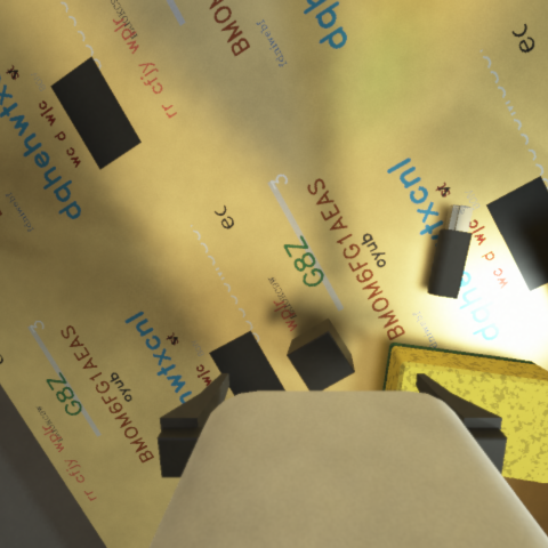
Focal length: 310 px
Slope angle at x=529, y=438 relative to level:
0 deg
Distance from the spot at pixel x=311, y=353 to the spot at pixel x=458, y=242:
10.9 centimetres
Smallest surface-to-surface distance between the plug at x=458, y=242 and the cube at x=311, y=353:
6.3 centimetres
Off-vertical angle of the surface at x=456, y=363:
1 deg
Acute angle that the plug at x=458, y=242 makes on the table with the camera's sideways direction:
82 deg
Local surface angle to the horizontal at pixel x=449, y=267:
2 deg
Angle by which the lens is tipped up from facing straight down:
12 deg
